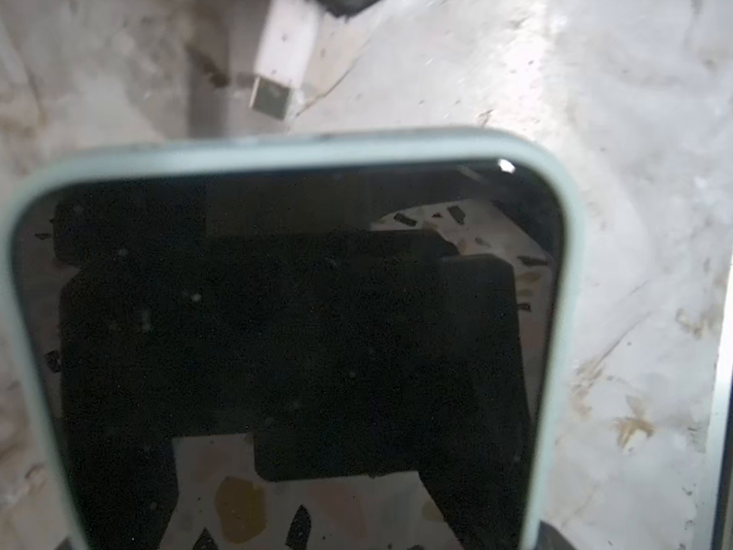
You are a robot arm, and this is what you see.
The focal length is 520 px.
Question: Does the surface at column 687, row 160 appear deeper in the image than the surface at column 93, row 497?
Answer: yes

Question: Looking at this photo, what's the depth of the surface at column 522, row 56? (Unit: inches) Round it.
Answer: Estimated at 6 inches.

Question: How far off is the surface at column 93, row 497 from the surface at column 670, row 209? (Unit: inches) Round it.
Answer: I get 7 inches.

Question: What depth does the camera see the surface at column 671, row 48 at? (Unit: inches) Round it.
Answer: Depth: 6 inches.

